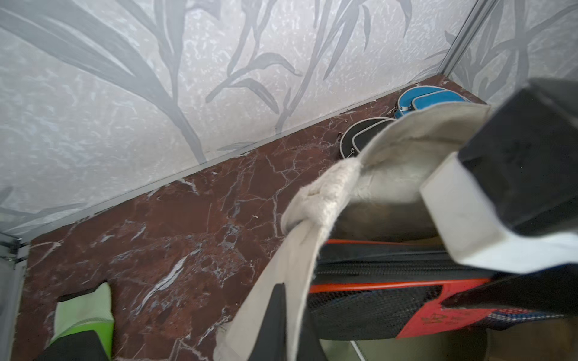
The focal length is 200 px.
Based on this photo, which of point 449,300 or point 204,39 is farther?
point 204,39

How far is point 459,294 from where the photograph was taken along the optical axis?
0.126 m

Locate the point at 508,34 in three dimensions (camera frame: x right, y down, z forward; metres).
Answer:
(0.580, -0.362, 0.537)

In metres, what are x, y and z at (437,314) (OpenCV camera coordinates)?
(0.107, 0.091, 0.147)

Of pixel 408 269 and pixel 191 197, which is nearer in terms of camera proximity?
pixel 408 269

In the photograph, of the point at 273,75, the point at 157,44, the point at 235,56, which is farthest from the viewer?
the point at 273,75

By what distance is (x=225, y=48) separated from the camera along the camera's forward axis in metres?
0.347

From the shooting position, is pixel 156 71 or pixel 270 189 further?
pixel 270 189

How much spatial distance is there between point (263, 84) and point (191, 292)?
15.23 inches

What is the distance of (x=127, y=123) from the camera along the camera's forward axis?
1.164 feet

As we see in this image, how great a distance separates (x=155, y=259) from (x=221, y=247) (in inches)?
4.61

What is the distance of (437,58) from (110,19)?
0.819 metres

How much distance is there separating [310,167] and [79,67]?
403mm

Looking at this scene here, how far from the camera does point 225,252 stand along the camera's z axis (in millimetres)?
360

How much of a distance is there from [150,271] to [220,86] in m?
0.335

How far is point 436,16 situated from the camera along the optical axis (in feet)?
1.715

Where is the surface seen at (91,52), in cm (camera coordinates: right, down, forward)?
(-26.7, -16.3, 27.1)

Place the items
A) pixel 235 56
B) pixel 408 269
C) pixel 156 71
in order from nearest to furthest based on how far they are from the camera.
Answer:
1. pixel 408 269
2. pixel 156 71
3. pixel 235 56

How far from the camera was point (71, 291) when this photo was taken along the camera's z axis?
1.094 ft

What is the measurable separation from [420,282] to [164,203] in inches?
17.62

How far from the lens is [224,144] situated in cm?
48.7

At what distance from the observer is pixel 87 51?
26.9 centimetres

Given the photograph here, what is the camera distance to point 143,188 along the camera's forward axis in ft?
1.430
